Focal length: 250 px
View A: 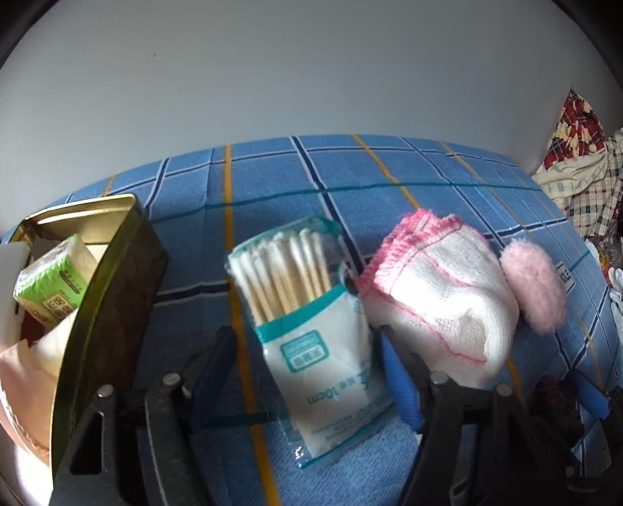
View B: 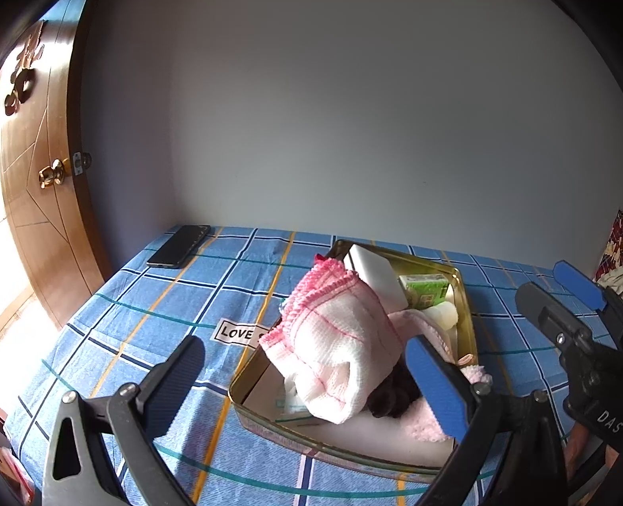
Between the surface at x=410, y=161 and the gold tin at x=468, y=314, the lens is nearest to the gold tin at x=468, y=314.
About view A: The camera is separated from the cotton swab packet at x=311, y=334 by 9.4 centimetres.
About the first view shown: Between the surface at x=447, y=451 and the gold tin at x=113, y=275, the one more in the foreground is the surface at x=447, y=451.
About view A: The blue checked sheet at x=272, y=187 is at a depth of 20.3 centimetres.
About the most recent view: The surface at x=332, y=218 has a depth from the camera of 47.2 centimetres.
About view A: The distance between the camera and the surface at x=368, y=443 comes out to 8.5 centimetres.
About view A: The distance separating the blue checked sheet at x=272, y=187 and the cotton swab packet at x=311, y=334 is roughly 14.5 centimetres.
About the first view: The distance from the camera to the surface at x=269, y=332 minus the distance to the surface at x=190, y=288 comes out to -3.8 centimetres.
